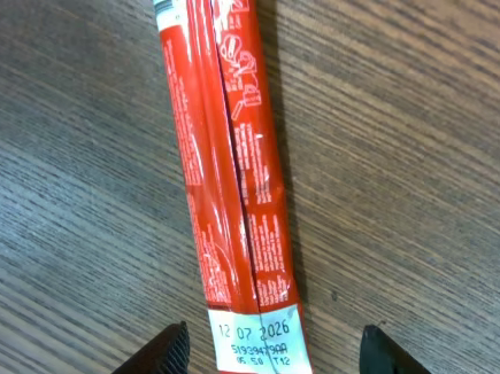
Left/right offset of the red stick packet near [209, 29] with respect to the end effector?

Probably 1.7 centimeters left.

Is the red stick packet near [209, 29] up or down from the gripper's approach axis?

Shift up.

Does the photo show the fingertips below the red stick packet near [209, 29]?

Yes.

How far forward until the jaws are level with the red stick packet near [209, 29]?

The red stick packet near [209, 29]: 3.6 centimeters.

